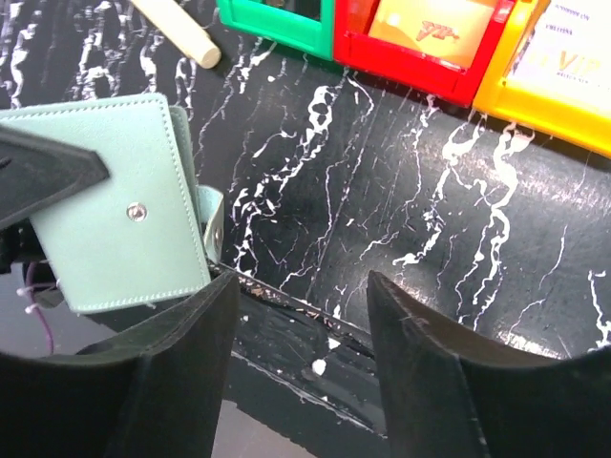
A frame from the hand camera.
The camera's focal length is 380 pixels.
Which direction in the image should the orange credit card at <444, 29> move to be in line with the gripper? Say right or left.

left

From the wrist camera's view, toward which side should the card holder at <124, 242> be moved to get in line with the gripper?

right

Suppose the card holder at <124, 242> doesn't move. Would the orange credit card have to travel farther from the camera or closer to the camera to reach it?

closer

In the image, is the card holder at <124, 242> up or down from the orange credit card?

down

